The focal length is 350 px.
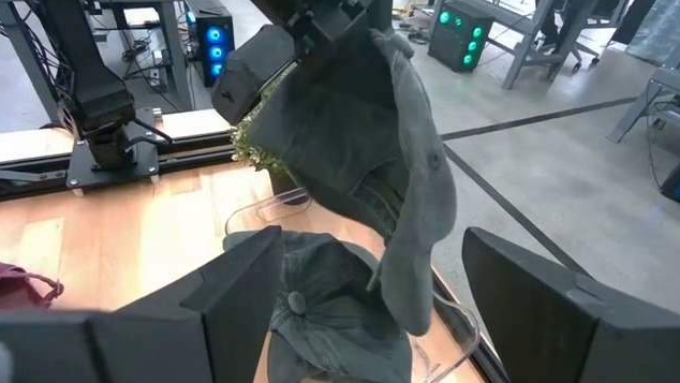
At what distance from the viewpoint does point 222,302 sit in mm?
67

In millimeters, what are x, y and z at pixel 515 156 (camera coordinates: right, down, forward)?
(1141, -231, 2265)

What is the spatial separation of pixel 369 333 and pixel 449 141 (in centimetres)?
220.3

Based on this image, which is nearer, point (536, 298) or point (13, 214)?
point (536, 298)

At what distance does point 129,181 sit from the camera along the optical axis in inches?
22.51

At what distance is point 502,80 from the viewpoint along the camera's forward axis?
3.084 m

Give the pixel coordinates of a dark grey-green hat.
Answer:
(399, 159)

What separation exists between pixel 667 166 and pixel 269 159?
3.008m

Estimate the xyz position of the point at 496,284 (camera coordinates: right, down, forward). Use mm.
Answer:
(39, 23, 87)

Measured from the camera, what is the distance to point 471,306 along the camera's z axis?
1408 millimetres

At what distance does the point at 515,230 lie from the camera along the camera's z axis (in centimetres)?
177.1

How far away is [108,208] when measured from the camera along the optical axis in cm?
52.6

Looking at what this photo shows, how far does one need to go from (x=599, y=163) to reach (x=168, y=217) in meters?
2.677

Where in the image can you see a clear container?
[249,217]

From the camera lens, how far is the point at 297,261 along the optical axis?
11.40 inches

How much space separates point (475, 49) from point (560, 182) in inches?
60.17

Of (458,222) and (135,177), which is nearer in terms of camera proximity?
(135,177)

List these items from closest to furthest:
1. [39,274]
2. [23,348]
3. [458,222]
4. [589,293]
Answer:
[23,348], [589,293], [39,274], [458,222]

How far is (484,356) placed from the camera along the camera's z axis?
405 millimetres
